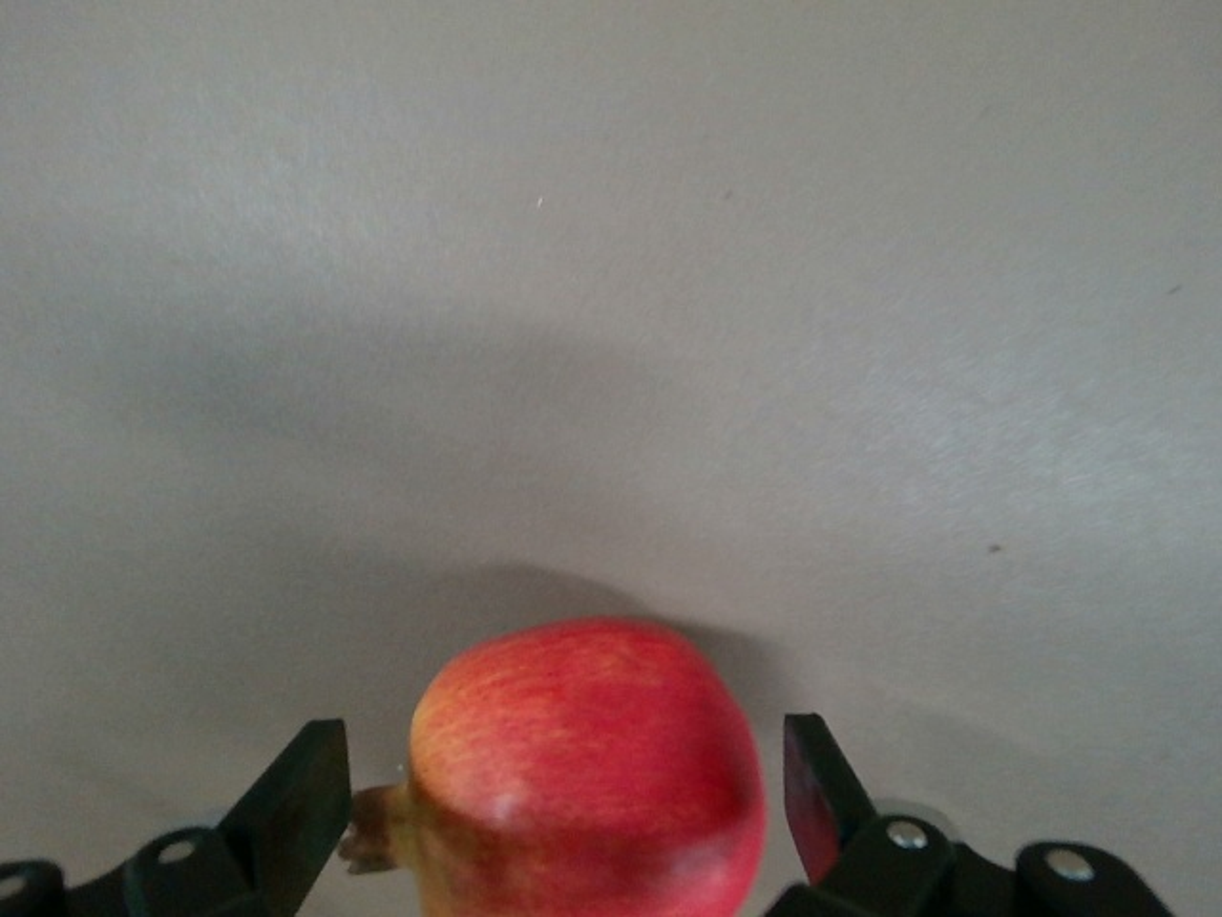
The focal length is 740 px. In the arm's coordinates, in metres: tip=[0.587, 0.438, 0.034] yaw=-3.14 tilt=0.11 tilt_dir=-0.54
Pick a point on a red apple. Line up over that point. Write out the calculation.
Red apple: at (583, 765)
Going straight down, the gripper lands at: (567, 730)
Gap right in the image ≈ 0.008 m
Gap up in the image ≈ 0.007 m, ignoring height (the point only appears below the landing spot because of the viewpoint)
Image right, in the arm's axes = (cos(yaw), sin(yaw)) = (cos(-3.14), sin(-3.14)) = (-1.000, -0.002)
Image up, in the arm's axes = (-sin(yaw), cos(yaw)) = (0.002, -1.000)
Move = gap right × image right + gap up × image up = 0.008 × (-1.000, -0.002) + 0.007 × (0.002, -1.000) = (-0.008, -0.007) m
Target = tip + move = (0.587, 0.438) + (-0.008, -0.007) = (0.579, 0.431) m
Length of the move = √((-0.008)² + (-0.007)²) = 0.011 m
Lined up already (within 0.02 m)? 0.011 < 0.02, so yes
